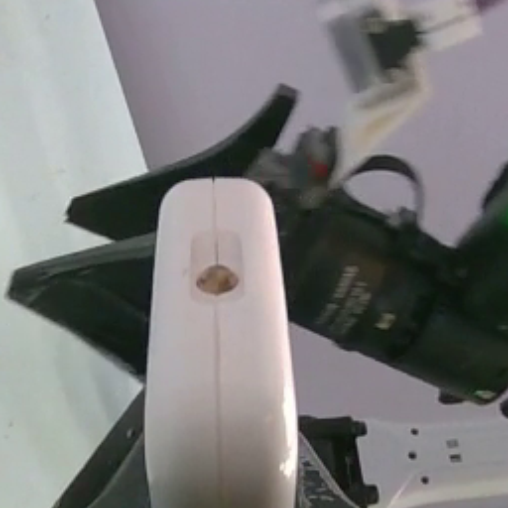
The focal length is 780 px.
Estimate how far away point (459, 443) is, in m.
0.538
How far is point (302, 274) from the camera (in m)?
0.299
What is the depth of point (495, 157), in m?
0.752
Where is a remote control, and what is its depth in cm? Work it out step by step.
Pixel: (219, 344)
Endpoints: (149, 489), (294, 489)
Apparent span = 294 - 149 = 145 px
True span: about 1.7 cm
Depth = focal length * true span / apparent span = 780 * 1.7 / 145 = 9.1 cm
